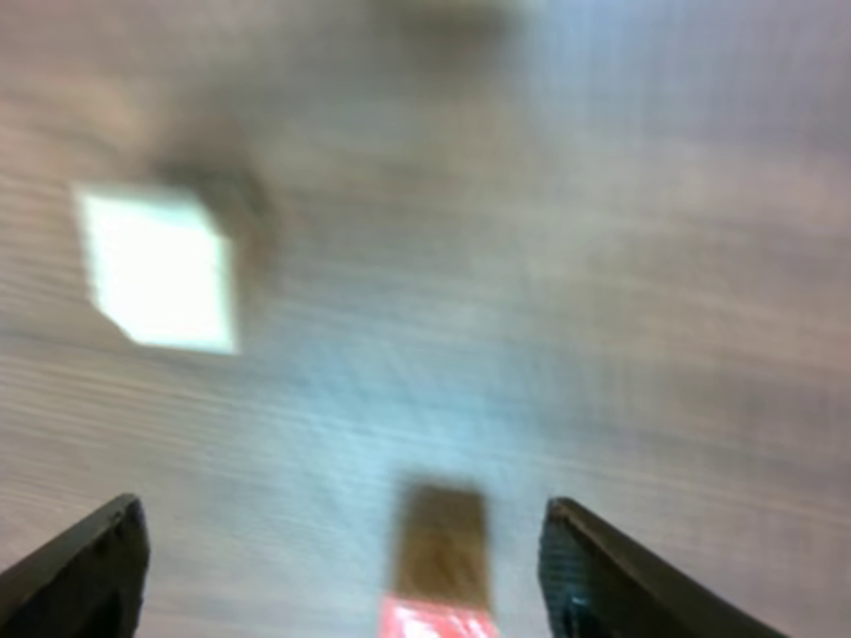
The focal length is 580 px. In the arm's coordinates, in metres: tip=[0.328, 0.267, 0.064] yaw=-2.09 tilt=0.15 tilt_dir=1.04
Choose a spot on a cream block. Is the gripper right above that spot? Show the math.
Cream block: pixel (155, 272)
Where the gripper would land: (381, 336)
Offset right in the picture ≈ -0.065 m
Offset up in the picture ≈ 0.015 m
Picture right, in the arm's axes = (cos(yaw), sin(yaw)) = (cos(-2.09), sin(-2.09)) = (-0.496, -0.868)
Picture up, in the arm's axes = (-sin(yaw), cos(yaw)) = (0.868, -0.496)
Move = offset right × picture right + offset up × picture up = -0.065 × (-0.496, -0.868) + 0.015 × (0.868, -0.496) = (0.045, 0.049) m
Goal = tip + move = (0.328, 0.267) + (0.045, 0.049) = (0.373, 0.316) m
Distance to move = √(0.045² + 0.049²) = 0.067 m
Lined up (within 0.02 m)? 0.067 ≥ 0.02, so no
